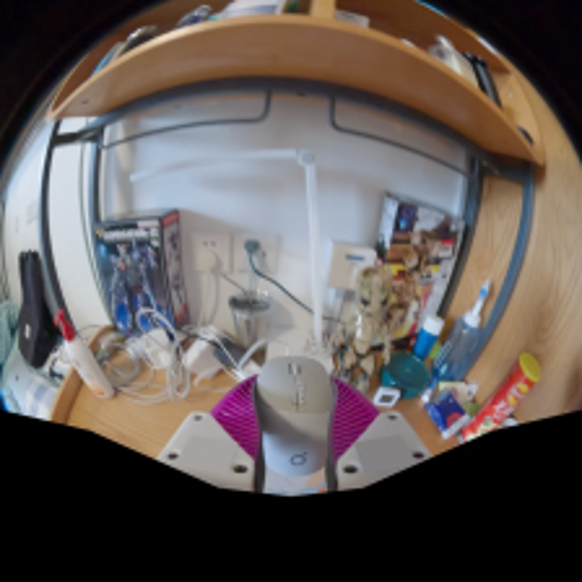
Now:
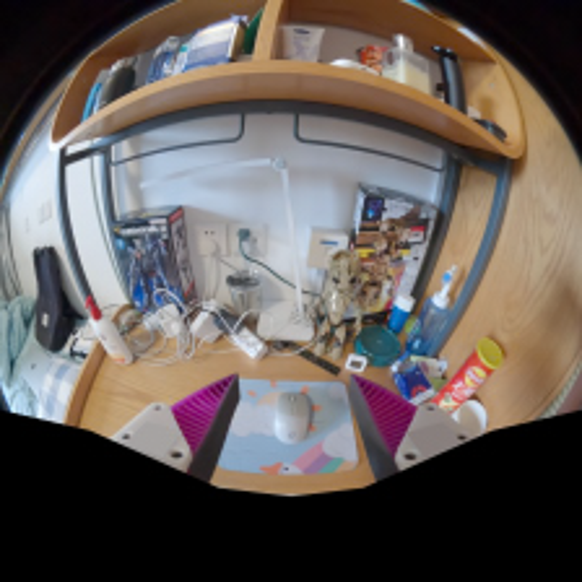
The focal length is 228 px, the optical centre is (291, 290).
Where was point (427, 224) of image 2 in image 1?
[456, 237]
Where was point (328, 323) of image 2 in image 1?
[354, 353]
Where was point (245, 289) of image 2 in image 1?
[252, 314]
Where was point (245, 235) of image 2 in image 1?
[254, 247]
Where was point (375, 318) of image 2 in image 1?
[397, 344]
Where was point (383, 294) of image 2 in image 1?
[409, 317]
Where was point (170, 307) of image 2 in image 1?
[158, 333]
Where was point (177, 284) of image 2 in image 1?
[168, 305]
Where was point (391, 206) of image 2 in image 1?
[423, 216]
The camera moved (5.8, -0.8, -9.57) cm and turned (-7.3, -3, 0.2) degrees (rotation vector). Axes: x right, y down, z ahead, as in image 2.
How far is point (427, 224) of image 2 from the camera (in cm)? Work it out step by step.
Match in image 1: (456, 237)
Lens distortion: too large to triangulate
Depth ≈ 43.9 cm
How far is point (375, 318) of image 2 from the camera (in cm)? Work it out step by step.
Match in image 1: (397, 344)
Lens distortion: too large to triangulate
Depth ≈ 61.3 cm
